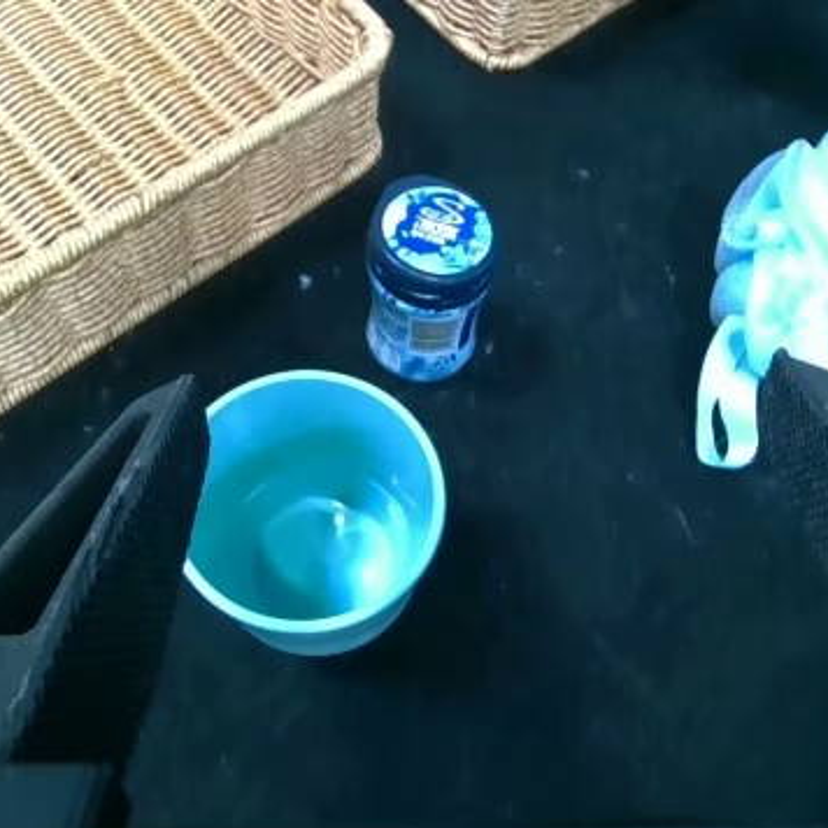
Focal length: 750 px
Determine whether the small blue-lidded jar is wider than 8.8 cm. nope
